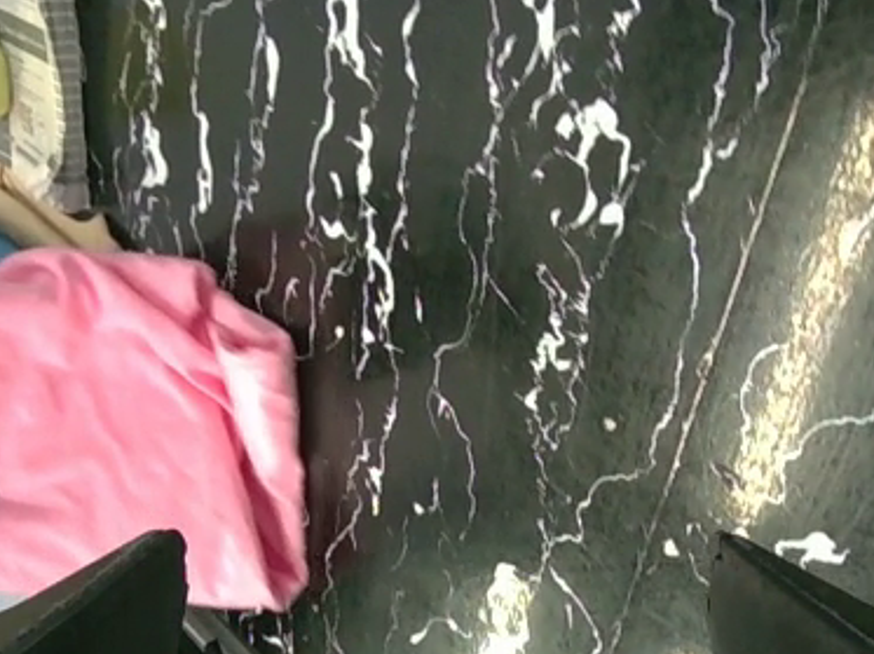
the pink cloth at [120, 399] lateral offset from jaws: 17.3 centimetres to the left
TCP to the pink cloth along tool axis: 24.8 centimetres
